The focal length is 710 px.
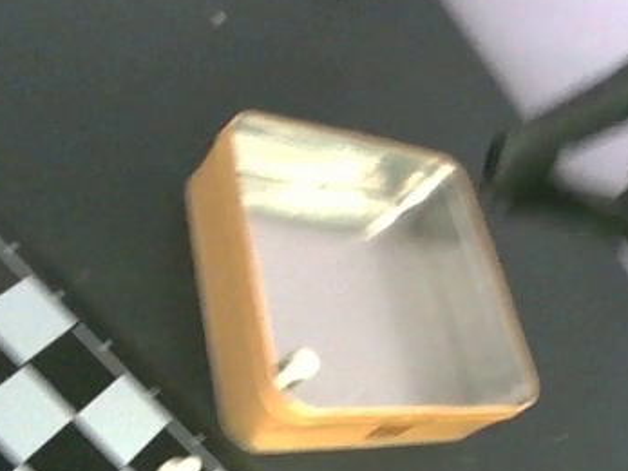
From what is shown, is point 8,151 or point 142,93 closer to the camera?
point 8,151

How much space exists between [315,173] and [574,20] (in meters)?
0.402

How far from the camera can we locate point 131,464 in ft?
1.014

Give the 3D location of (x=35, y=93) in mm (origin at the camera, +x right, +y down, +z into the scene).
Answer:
(-160, -81, 411)

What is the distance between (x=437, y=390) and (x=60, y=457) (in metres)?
0.246

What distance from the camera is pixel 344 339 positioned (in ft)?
1.428

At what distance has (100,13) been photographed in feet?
1.554

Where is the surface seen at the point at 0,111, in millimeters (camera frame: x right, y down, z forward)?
(-172, -68, 392)

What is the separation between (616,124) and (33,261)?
0.274 metres

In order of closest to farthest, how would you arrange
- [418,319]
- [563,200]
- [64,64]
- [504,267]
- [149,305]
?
1. [563,200]
2. [149,305]
3. [64,64]
4. [418,319]
5. [504,267]

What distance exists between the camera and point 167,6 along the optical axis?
0.514 m

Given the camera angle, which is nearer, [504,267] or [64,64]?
[64,64]

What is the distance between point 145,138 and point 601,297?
0.417 metres

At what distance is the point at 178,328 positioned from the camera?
1.241 ft

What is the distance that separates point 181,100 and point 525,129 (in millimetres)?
355

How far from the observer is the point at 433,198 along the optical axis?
511mm

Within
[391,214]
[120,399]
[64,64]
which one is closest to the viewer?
[120,399]

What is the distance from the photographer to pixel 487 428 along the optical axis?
0.465 m

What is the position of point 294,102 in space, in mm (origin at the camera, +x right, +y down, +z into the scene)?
(-15, -97, 533)

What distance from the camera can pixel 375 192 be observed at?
1.677 feet

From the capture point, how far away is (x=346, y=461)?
1.283 ft

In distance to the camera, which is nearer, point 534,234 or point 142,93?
point 142,93

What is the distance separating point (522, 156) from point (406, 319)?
1.090 feet
